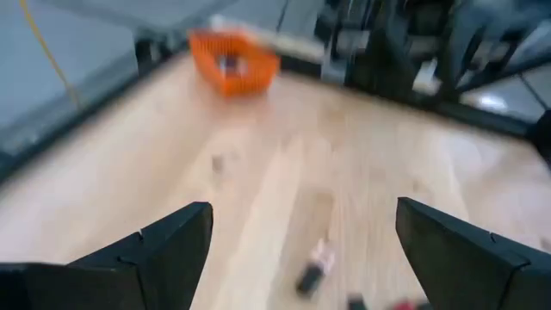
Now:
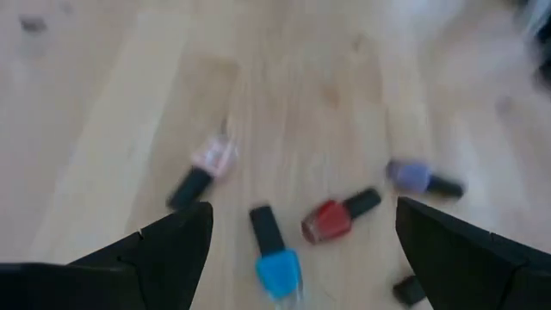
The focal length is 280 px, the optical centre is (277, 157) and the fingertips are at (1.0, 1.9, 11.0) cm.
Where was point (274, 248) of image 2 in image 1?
out of view
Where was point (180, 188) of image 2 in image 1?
[303, 277]
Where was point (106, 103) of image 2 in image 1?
[255, 216]
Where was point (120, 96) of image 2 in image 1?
[263, 212]
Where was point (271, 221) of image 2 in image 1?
out of view
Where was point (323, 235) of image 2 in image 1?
out of view
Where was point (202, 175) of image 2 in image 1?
[315, 269]
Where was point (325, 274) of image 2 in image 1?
out of view
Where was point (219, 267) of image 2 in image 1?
out of view
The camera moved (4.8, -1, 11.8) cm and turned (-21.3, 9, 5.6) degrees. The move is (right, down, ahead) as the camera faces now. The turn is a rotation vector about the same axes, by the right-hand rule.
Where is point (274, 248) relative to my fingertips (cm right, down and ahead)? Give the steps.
In image 1: out of view, so can't triangulate
Depth ≈ 16.9 cm
Right of the camera = (x - centre x) · depth / focal length = (274 - 277) · 16.9 / 280 = -0.2 cm
Down from the camera = (y - centre y) · depth / focal length = (248 - 157) · 16.9 / 280 = 5.5 cm
From the fingertips = (right, down, depth) - fingertips = (-0.2, 5.5, 16.9) - (1.0, 1.9, 11.0) = (-1.2, 3.6, 5.9) cm
Between the fingers? no
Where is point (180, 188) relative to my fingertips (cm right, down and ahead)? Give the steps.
In image 1: (303, 277)
Lens distortion: small
With the camera's turn undone = (303, 277) rotated by (21.3, -9, -5.6) degrees = (264, 165)
Shift in x = 264 - 180 = 84 px
Pixels from centre = 264 - 277 = -13 px
Depth = (focal length · move right - pixels from centre · move ahead) / shift = (280 · 4.8 - (-13) · 11.8) / 84 = (1344 - (-153.4)) / 84 = 1497.4 / 84 = 17.8 cm
Right of the camera = (x - centre x) · depth / focal length = (180 - 277) · 17.8 / 280 = -6.2 cm
Down from the camera = (y - centre y) · depth / focal length = (188 - 157) · 17.8 / 280 = 2.0 cm
From the fingertips = (right, down, depth) - fingertips = (-6.2, 2.0, 17.8) - (1.0, 1.9, 11.0) = (-7.2, 0.1, 6.8) cm
Between the fingers? no
